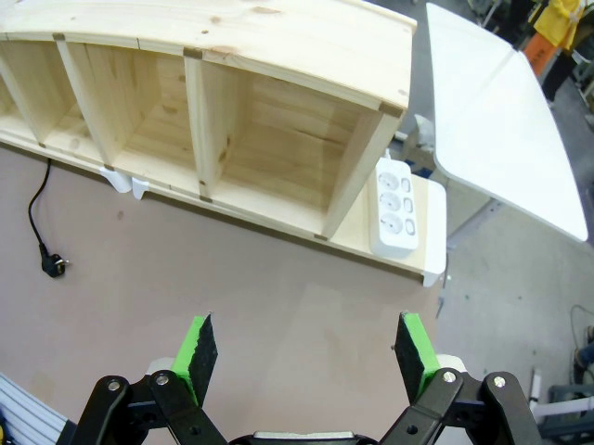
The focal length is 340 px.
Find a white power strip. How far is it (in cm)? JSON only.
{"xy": [393, 215], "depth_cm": 52.6}
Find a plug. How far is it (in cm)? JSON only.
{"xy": [52, 263], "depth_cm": 44.4}
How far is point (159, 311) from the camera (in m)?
0.479
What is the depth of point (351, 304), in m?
0.539
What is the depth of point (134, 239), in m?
0.521
